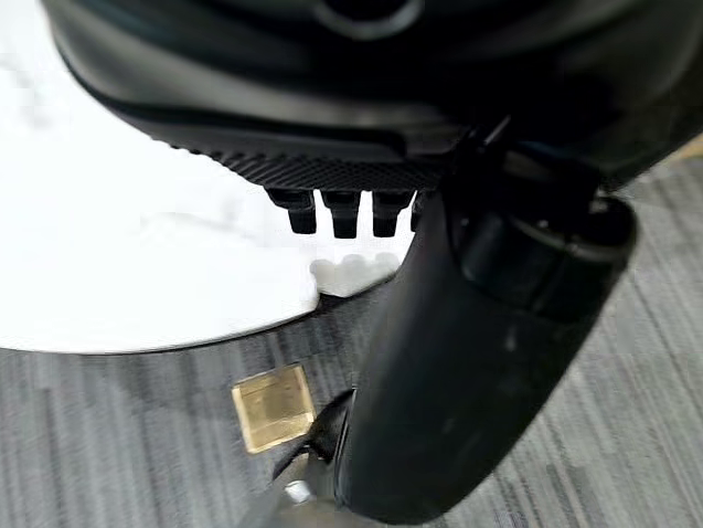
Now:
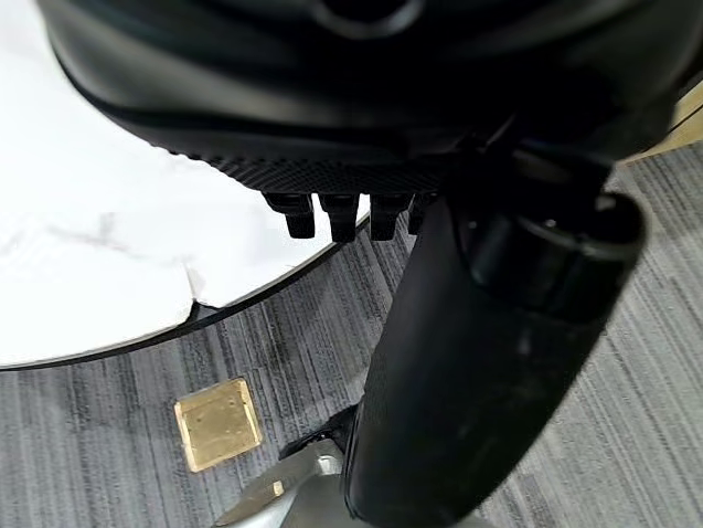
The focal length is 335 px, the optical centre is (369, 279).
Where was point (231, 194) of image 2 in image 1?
hidden
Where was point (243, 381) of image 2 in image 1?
[299, 367]
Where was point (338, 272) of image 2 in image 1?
hidden
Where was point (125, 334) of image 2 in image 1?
[246, 321]
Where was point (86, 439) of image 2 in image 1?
[148, 419]
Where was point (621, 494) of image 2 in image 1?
[670, 489]
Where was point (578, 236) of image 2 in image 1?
on the gripper
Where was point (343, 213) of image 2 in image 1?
on the gripper
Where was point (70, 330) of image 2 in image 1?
[192, 316]
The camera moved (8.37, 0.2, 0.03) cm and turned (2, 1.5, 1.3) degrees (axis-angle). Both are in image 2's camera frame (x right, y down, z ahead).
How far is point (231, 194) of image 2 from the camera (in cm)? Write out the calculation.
In image 1: hidden, so can't triangulate
Depth by eye: about 30.0 cm
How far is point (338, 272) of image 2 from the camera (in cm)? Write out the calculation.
In image 1: hidden, so can't triangulate
Depth by eye: about 67.6 cm
